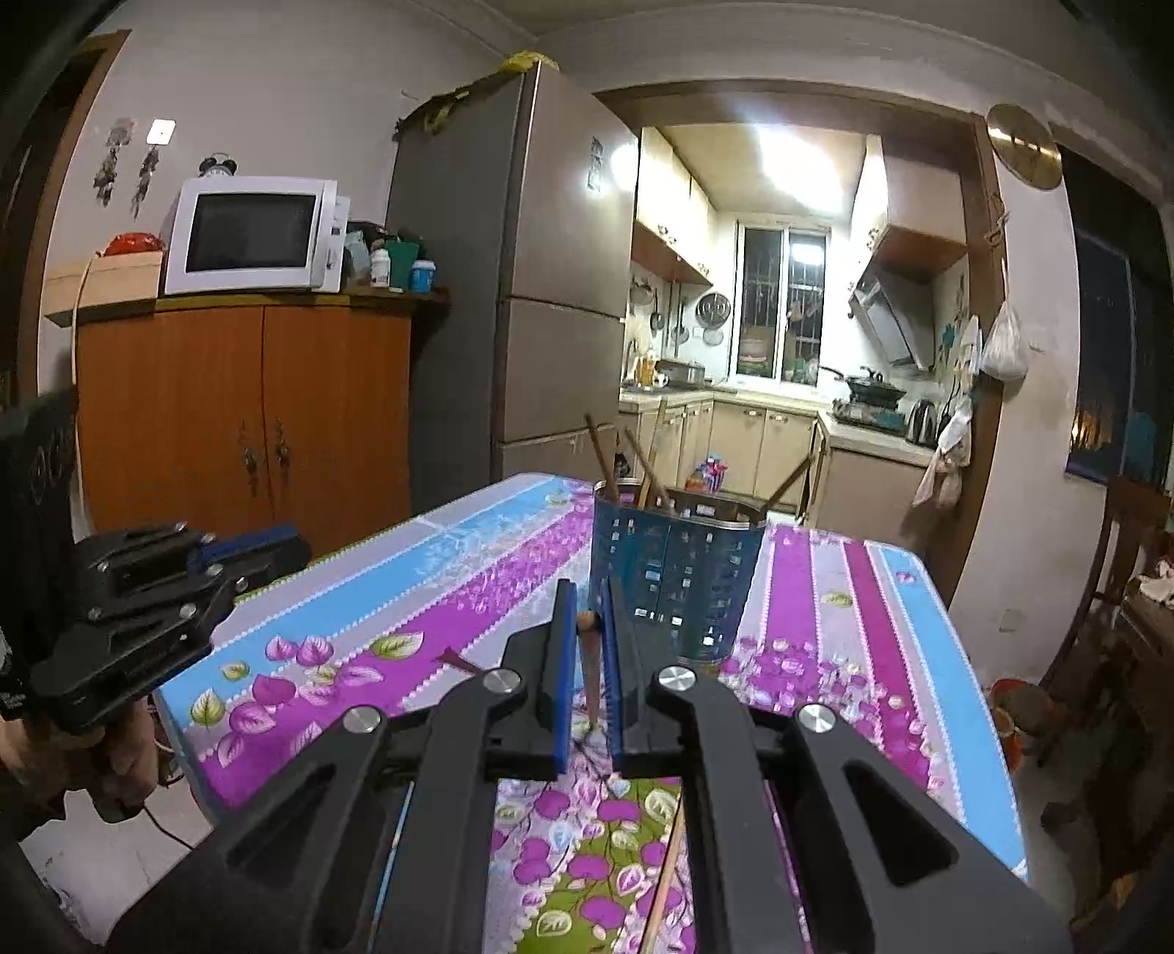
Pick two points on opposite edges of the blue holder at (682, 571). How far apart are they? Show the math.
Physical size ≈ 14.2 cm
Edges: (592, 551), (749, 586)
Size in pixels = √((749 − 592)² + (586 − 551)²) = 161 px
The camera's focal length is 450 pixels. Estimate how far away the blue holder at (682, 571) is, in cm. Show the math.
Distance from the camera = focal length × physical size ÷ size in pixels = 450 × 14.2 ÷ 161 = 39.7 cm
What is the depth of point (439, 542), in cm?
58.5
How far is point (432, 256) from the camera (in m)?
1.086
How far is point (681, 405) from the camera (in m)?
2.445
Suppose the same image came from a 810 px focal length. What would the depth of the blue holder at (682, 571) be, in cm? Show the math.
Distance from the camera = focal length × physical size ÷ size in pixels = 810 × 14.2 ÷ 161 = 71.4 cm
